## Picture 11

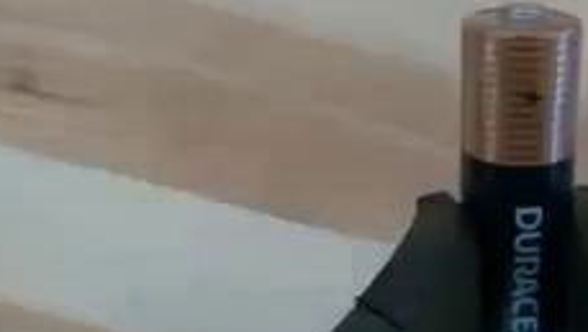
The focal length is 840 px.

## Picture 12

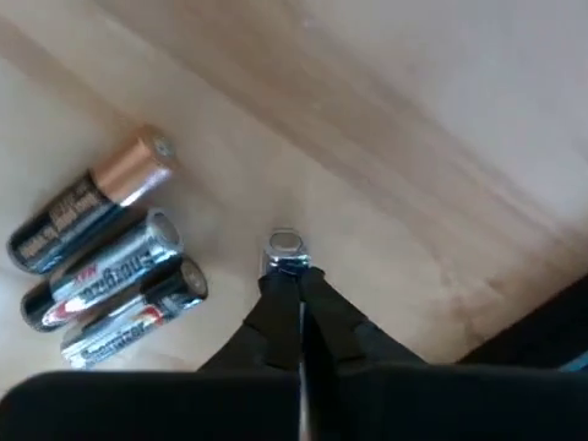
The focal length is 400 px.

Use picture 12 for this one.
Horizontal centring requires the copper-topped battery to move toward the right.
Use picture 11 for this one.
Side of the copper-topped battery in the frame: right.
